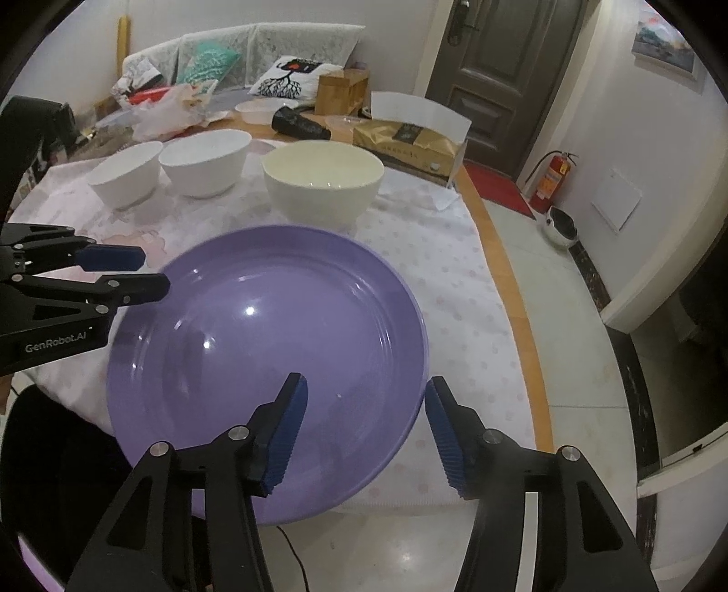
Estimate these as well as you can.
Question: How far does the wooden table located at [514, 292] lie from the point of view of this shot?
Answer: About 28.1 cm.

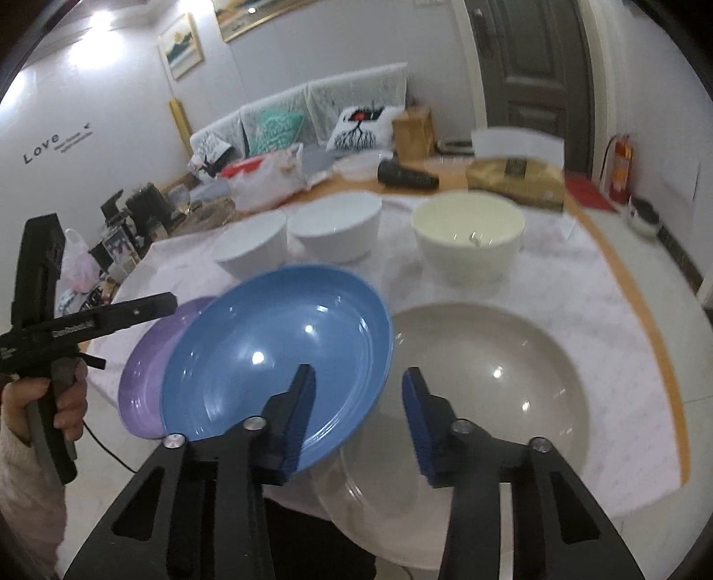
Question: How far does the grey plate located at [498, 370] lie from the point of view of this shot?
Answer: About 18.7 cm.

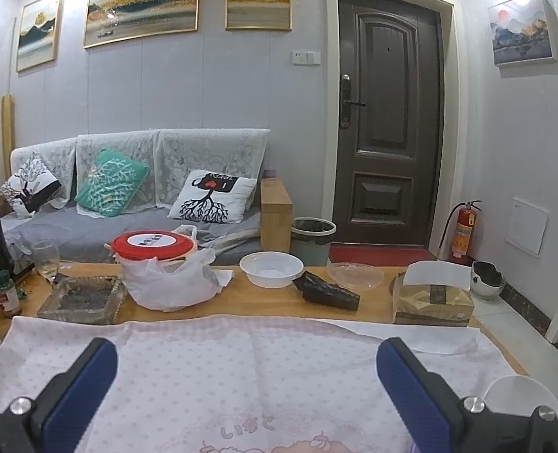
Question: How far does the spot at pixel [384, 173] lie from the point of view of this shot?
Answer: About 216.8 cm.

